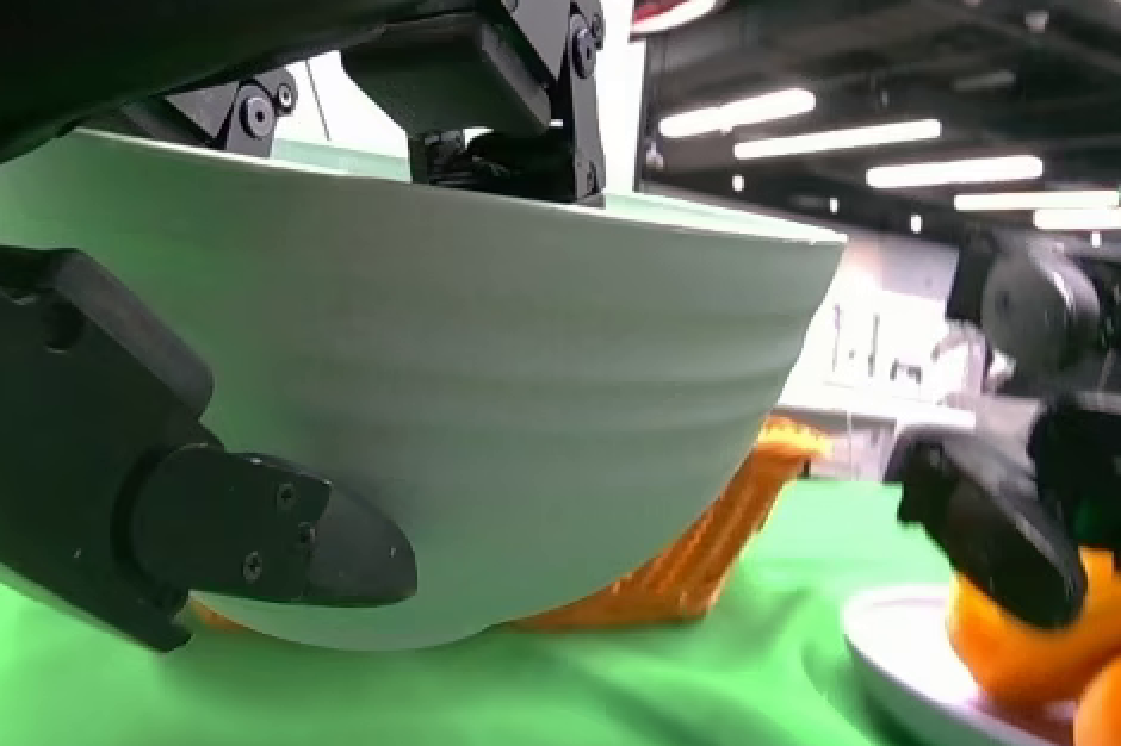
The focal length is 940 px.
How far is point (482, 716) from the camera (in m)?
0.285
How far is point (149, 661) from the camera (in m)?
0.289
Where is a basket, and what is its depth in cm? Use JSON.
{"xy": [678, 585], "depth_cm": 38.5}
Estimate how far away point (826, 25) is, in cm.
433.2
